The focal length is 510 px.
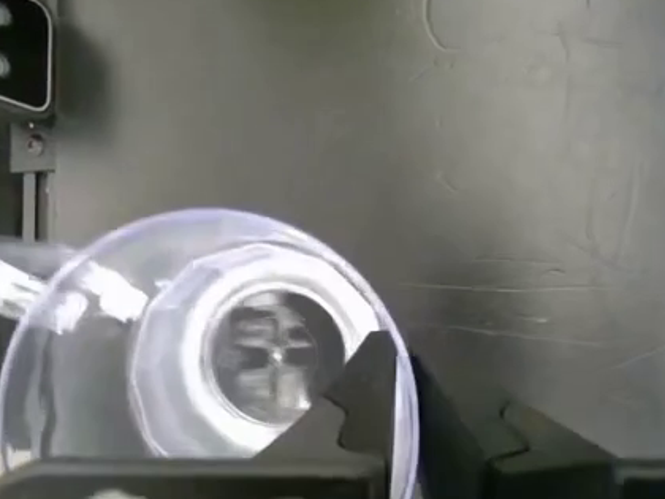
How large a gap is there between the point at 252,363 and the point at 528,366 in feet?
0.25

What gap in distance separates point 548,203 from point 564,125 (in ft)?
0.07

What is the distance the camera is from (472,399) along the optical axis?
0.07 metres

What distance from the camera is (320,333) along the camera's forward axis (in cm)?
13.9

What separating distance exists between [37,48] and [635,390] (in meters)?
0.22

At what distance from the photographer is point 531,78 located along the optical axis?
0.485 feet

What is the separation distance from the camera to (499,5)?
0.15m

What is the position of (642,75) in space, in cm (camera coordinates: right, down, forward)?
(8.5, -4.8, 13.9)

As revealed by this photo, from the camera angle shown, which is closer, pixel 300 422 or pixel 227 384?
pixel 300 422

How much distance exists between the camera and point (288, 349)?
13.9 cm

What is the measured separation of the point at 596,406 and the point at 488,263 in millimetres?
49

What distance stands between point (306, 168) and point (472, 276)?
6.1 centimetres

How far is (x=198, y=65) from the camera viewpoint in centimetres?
17.8

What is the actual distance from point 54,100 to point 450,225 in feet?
0.49

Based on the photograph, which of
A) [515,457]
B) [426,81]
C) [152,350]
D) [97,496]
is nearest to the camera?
[97,496]

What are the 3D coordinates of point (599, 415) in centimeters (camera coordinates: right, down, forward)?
(7.4, 4.6, 13.9)

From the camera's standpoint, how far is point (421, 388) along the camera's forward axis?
0.271 feet

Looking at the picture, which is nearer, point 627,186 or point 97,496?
point 97,496

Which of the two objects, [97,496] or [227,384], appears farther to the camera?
[227,384]

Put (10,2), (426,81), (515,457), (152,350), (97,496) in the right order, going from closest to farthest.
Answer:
1. (97,496)
2. (515,457)
3. (152,350)
4. (426,81)
5. (10,2)

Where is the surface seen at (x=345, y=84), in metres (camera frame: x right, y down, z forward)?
(0.004, -0.051, 0.163)

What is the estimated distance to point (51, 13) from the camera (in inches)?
7.66

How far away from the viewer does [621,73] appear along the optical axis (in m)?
0.14
